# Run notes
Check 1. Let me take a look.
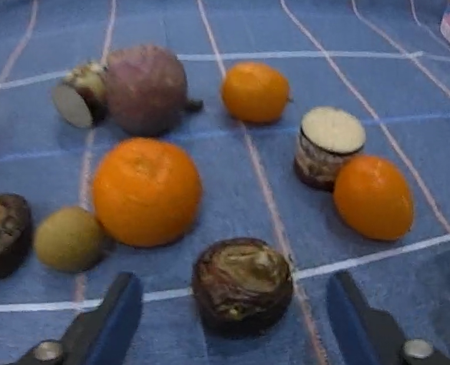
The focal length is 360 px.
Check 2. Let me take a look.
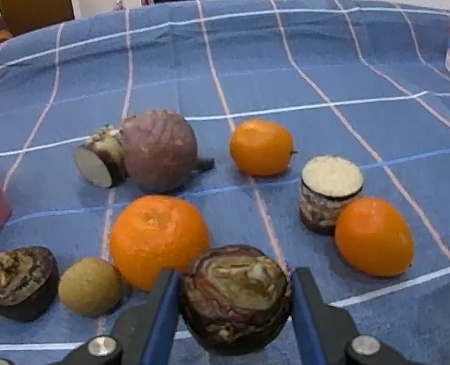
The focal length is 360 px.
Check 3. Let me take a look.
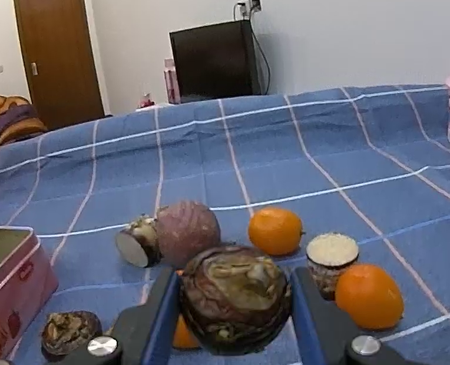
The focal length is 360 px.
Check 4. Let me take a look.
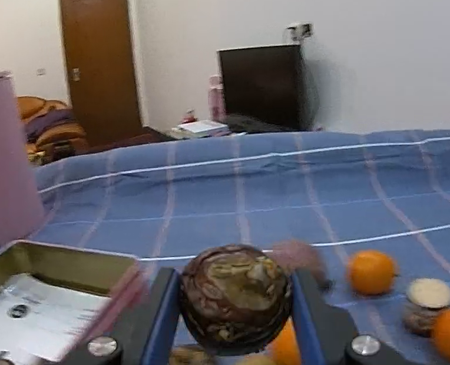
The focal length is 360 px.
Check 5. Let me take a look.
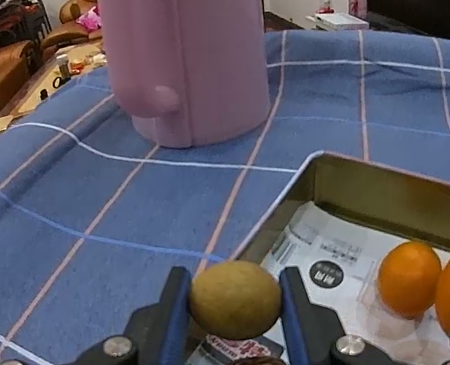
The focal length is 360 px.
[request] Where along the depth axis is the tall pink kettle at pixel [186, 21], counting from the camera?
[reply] About 251 millimetres
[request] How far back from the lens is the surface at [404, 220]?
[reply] About 194 millimetres
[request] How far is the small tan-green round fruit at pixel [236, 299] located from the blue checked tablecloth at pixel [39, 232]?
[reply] About 182 millimetres
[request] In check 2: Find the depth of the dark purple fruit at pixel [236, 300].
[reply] About 103 millimetres
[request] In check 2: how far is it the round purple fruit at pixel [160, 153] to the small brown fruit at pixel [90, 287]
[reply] About 83 millimetres
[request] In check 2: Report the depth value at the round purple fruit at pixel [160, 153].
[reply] About 194 millimetres
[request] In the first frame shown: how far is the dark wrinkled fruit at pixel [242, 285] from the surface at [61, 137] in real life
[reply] About 143 millimetres
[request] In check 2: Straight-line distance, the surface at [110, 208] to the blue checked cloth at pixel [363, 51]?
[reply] About 347 millimetres
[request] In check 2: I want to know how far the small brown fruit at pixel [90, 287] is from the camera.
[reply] About 143 millimetres
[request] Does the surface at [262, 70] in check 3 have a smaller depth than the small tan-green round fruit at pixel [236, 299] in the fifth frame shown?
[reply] No
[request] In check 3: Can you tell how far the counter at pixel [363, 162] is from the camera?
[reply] About 390 millimetres
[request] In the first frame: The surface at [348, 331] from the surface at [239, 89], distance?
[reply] About 144 millimetres
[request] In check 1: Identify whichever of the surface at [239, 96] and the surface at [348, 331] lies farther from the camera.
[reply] The surface at [239, 96]
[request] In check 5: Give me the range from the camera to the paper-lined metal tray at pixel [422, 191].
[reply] About 175 millimetres
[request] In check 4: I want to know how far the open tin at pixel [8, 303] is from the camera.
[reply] About 271 millimetres
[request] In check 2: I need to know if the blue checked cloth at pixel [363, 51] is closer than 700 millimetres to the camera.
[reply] Yes
